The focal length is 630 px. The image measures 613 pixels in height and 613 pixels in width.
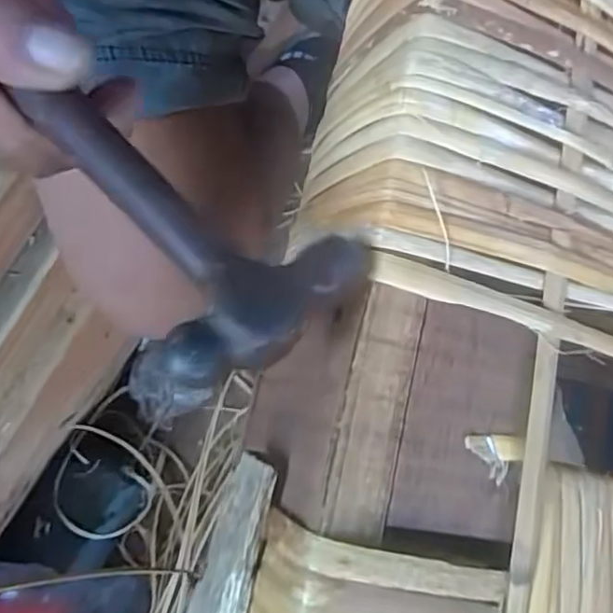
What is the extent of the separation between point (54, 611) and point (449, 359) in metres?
0.585

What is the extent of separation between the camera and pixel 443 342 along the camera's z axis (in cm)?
17.2

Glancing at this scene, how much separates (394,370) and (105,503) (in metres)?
0.547

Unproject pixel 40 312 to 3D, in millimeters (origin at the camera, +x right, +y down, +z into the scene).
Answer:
(-212, 2, 527)

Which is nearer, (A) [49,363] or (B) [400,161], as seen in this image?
(B) [400,161]

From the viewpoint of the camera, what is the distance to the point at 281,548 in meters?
0.162

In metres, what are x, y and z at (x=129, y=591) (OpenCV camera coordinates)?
(-0.171, 0.274, 0.663)

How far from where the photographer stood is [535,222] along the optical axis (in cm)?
17.8

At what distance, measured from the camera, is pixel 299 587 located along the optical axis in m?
0.155

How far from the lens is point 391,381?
0.165 metres

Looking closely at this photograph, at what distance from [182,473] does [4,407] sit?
0.745 feet

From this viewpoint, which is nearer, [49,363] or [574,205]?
[574,205]

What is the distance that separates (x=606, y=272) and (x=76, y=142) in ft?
0.519

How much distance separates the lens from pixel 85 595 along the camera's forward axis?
0.645 m

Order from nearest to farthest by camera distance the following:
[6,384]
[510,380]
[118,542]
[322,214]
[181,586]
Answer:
[510,380]
[322,214]
[6,384]
[181,586]
[118,542]

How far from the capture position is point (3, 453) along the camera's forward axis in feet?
1.743

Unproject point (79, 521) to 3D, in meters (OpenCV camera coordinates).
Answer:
(-0.212, 0.199, 0.637)

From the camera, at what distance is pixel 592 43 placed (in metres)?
0.192

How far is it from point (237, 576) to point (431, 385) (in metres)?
0.069

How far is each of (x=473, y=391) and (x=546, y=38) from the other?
10.9cm

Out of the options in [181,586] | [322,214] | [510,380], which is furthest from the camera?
[181,586]

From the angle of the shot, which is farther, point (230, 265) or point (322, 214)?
point (322, 214)

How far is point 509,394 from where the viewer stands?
17.8 centimetres
